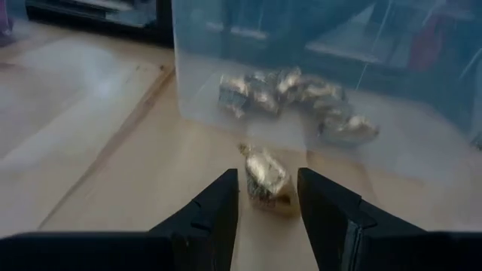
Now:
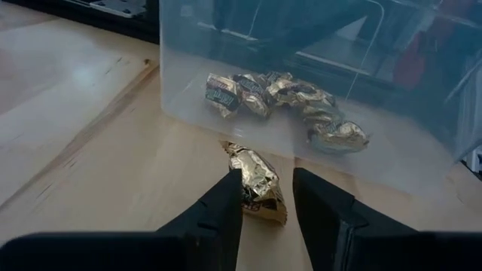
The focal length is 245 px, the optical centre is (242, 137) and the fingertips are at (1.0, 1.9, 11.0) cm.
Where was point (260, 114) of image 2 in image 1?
[271, 111]
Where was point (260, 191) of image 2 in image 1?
[274, 190]
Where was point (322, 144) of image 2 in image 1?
[333, 137]
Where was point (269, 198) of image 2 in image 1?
[283, 195]
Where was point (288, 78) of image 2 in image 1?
[297, 74]
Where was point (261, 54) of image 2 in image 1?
[270, 51]
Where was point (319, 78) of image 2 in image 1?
[329, 70]
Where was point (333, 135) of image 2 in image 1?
[342, 129]
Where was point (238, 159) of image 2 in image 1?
[253, 160]
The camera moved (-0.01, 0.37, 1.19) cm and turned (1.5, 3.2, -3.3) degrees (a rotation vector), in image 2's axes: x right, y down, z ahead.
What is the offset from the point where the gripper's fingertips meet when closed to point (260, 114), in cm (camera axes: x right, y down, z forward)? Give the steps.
In image 1: (271, 111)
Lens distortion: small
With the camera's turn undone = (271, 111) rotated by (-1.5, -3.2, 3.3) degrees = (258, 119)
Disparity in y = 119 - 114 = 5 px, too small to triangulate
Depth by eye: about 20.9 cm
Right of the camera = (x - centre x) * depth / focal length = (260 - 242) * 20.9 / 245 = 1.5 cm
Down from the camera = (y - centre y) * depth / focal length = (114 - 137) * 20.9 / 245 = -2.0 cm
From the fingertips = (right, down, depth) - fingertips = (1.5, -2.0, 20.9) - (1.0, 1.9, 11.0) = (0.5, -3.9, 9.9) cm
Between the fingers? no
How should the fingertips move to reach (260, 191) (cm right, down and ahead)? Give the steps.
In image 1: (274, 190)
Lens distortion: small
With the camera's turn undone = (274, 190) rotated by (-1.5, -3.2, 3.3) degrees = (257, 198)
Disparity in y = 198 - 191 = 7 px, too small to triangulate
Depth by eye: about 12.2 cm
Right of the camera = (x - centre x) * depth / focal length = (260 - 242) * 12.2 / 245 = 0.9 cm
Down from the camera = (y - centre y) * depth / focal length = (191 - 137) * 12.2 / 245 = 2.7 cm
From the fingertips = (right, down, depth) - fingertips = (0.9, 2.7, 12.2) - (1.0, 1.9, 11.0) = (-0.1, 0.8, 1.2) cm
Between the fingers? maybe
